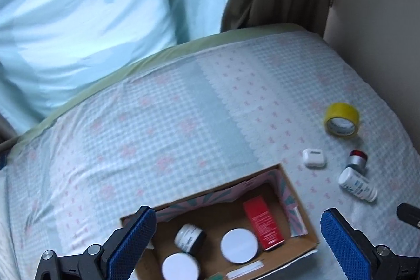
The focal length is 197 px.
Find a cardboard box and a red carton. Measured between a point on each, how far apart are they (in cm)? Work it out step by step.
Cardboard box: pixel (303, 222), depth ≈ 32.5 cm
Red carton: pixel (263, 224), depth ≈ 36.1 cm
Offset across the image ≈ 6.9 cm
Depth offset = 36.1 − 32.5 = 3.6 cm
Straight-line distance = √(offset across the image² + depth offset²) = √(6.9² + 3.6²) = 7.8 cm
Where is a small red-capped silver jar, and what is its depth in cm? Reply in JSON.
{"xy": [357, 159], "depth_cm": 41.7}
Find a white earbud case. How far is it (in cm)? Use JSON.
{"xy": [314, 158], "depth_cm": 44.5}
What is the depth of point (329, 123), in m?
0.485
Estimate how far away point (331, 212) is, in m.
0.101
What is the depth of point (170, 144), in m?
0.459
